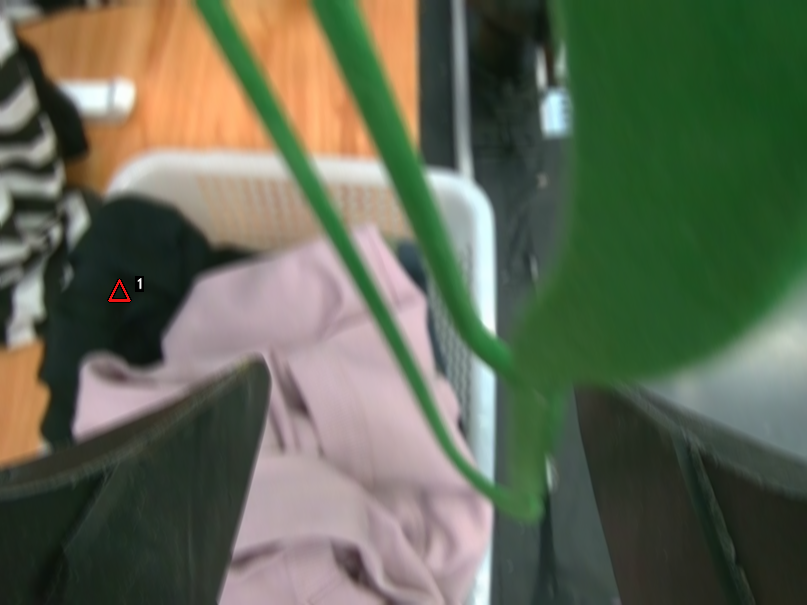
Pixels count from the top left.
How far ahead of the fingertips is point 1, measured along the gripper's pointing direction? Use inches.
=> Approx. 6.1 inches.
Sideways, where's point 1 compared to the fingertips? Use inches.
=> 7.9 inches to the left.
